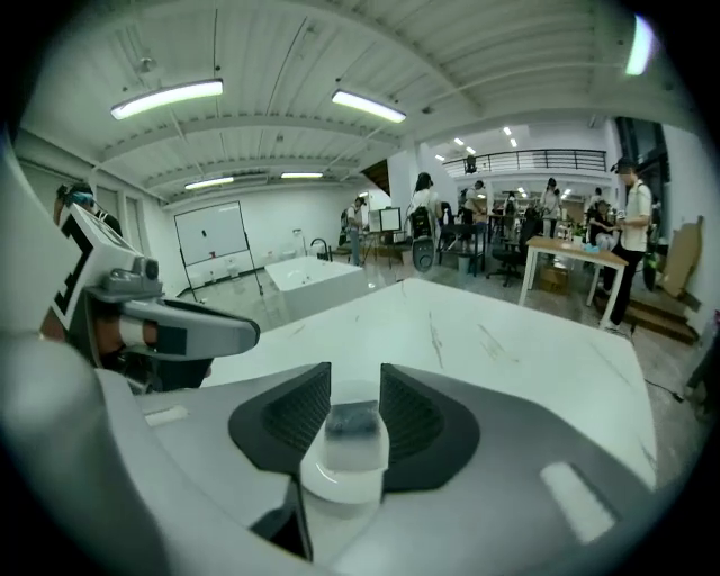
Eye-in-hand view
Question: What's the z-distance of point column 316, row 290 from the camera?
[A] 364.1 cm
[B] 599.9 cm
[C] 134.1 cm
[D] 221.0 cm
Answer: [C]

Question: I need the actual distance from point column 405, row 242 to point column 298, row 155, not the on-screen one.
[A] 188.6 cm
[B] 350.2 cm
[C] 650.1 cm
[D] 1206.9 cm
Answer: [B]

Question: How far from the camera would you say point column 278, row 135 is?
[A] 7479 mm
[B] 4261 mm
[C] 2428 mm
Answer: [C]

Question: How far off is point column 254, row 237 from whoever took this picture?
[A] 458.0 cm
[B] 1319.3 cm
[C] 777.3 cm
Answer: [A]

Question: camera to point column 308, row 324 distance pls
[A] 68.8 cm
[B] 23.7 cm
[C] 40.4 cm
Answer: [C]

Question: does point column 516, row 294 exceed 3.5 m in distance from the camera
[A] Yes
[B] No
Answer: [B]

